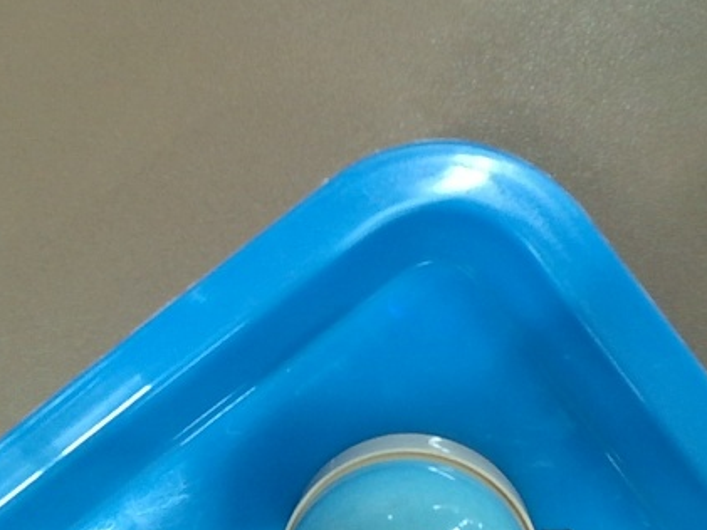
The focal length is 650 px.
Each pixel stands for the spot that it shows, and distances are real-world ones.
A straight line from the spot at x=264, y=473 to the spot at x=190, y=487 would be 2.0 centimetres long.
The spot at x=71, y=150 lies at a distance from the spot at x=9, y=383 of about 6.5 centimetres.
From where the picture was taken, the spot at x=563, y=438 is about 15.9 centimetres away.
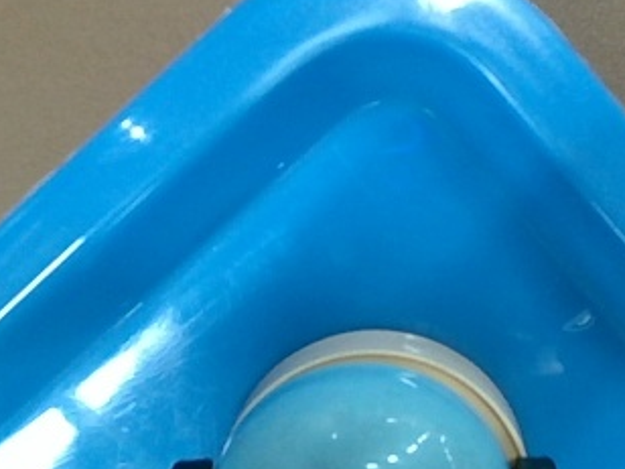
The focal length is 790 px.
A straight line from the spot at x=67, y=457 to the spot at x=224, y=331 would be 4.4 centimetres long.
The spot at x=59, y=116 lies at a distance from the spot at x=35, y=457 of about 7.3 centimetres.
From where the picture was taken, the spot at x=67, y=457 is about 17.6 centimetres away.
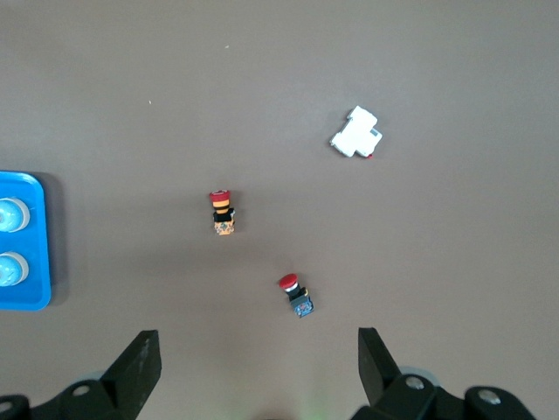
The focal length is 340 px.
A straight line from the spot at x=150, y=102 to the spot at x=375, y=257 would be 50.3 centimetres long.
The spot at x=537, y=151 lies at a distance from the spot at x=502, y=339 of about 37.4 centimetres.
From where the picture was taken, the spot at x=537, y=151 is about 60.9 centimetres away.
